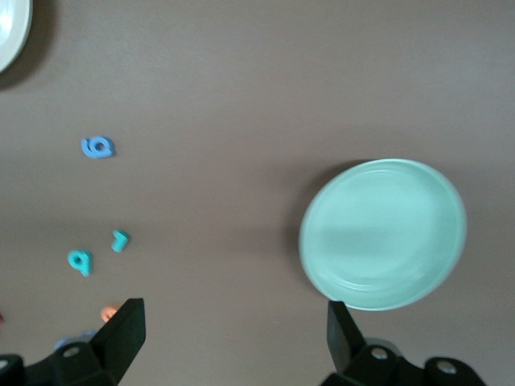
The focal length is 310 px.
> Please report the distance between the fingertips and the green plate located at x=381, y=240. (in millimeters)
289 mm
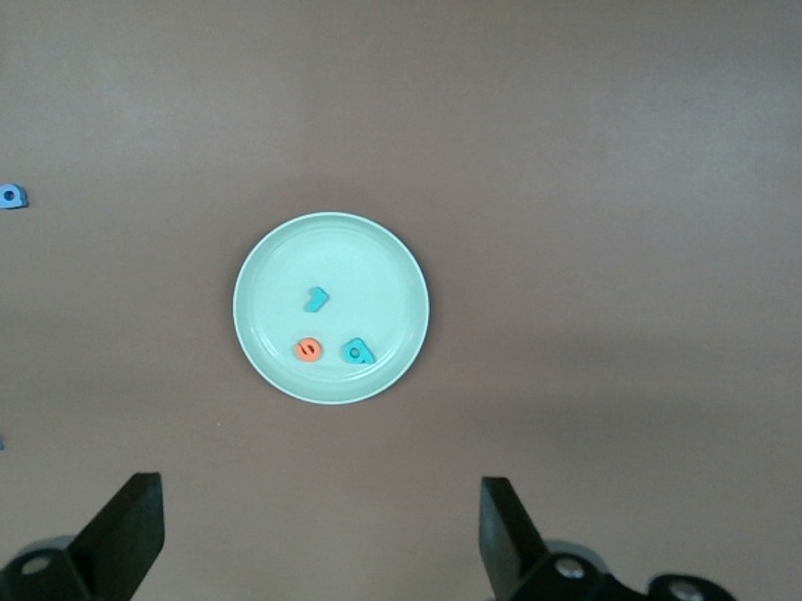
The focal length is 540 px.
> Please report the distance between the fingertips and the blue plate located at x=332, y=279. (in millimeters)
408 mm
